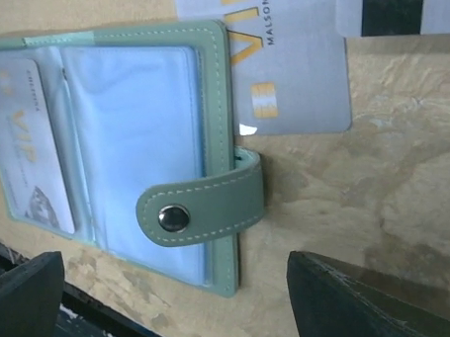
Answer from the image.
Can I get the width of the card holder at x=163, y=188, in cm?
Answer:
9.9 centimeters
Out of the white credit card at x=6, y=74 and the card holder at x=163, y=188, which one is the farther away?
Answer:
the white credit card
